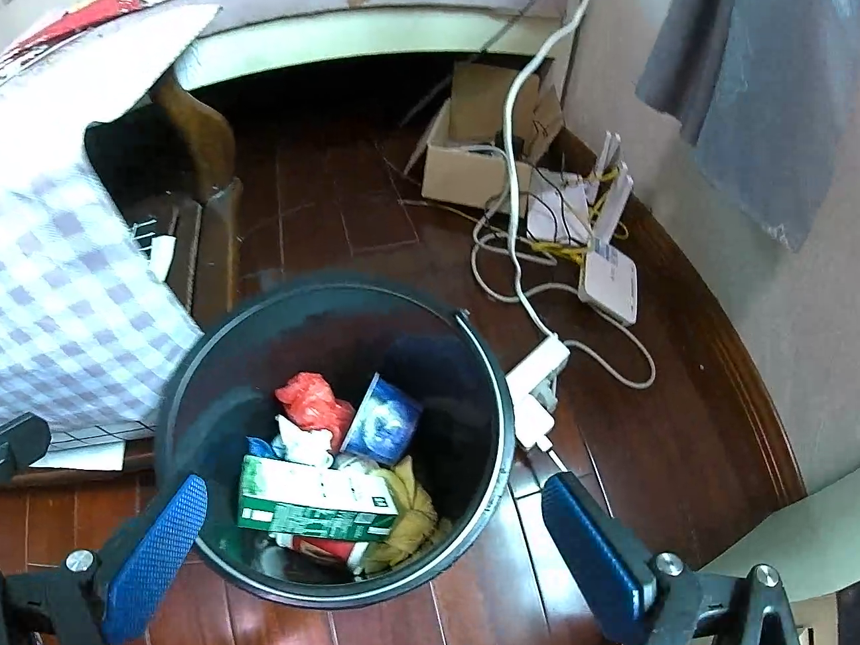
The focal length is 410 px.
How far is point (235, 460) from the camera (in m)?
0.348
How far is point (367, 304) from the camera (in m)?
0.322
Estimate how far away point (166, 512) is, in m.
0.089
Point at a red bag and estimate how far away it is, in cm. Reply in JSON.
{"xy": [312, 404], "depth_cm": 36.6}
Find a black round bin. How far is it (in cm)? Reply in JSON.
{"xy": [491, 431], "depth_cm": 25.4}
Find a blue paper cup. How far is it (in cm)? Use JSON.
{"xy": [383, 422], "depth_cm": 35.2}
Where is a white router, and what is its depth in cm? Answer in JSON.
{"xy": [610, 279], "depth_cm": 56.7}
